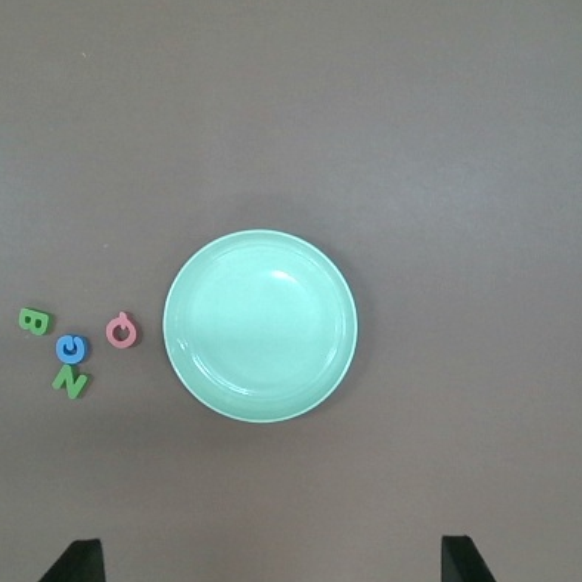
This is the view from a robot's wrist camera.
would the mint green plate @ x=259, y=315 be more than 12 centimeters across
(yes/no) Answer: Yes.
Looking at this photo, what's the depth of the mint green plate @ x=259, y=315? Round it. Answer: Roughly 60 centimeters.
